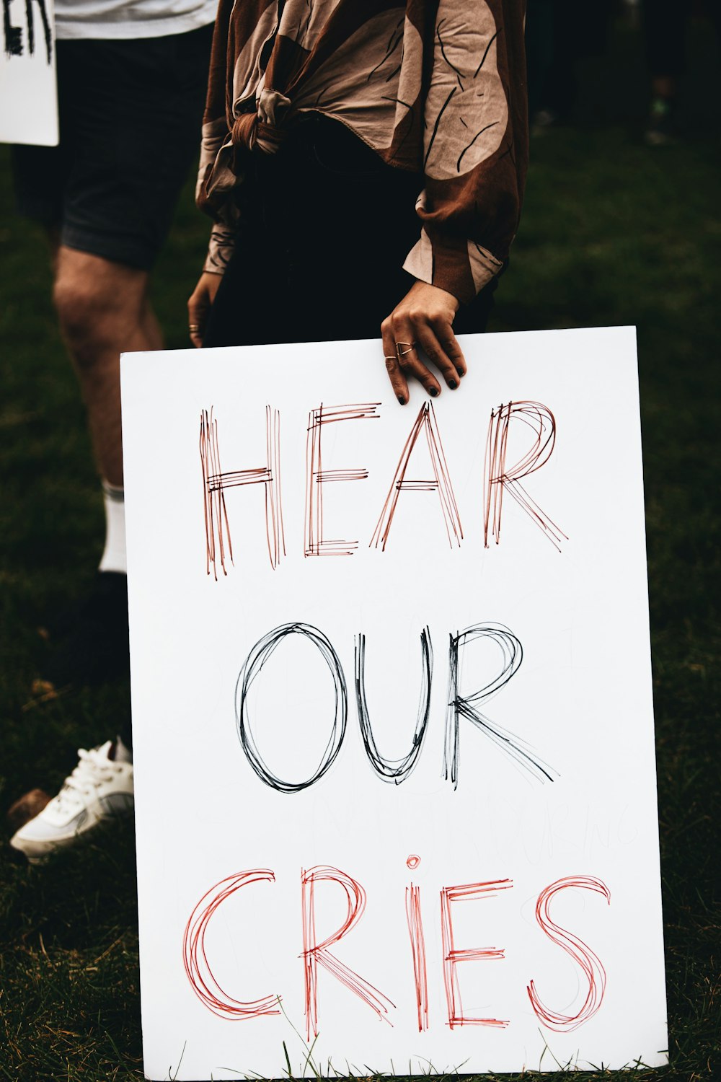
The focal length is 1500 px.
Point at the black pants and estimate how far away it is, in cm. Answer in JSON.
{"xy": [322, 244], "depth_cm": 172.7}
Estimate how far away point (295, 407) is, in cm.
168.9
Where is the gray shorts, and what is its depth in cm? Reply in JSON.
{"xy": [119, 144], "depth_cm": 219.9}
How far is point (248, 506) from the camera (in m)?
1.693
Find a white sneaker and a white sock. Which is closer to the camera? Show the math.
White sneaker: at (81, 801), depth: about 206.8 cm
White sock: at (114, 529), depth: about 244.0 cm
Depths: 206.8 < 244.0
Closer: white sneaker
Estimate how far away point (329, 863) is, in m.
1.678
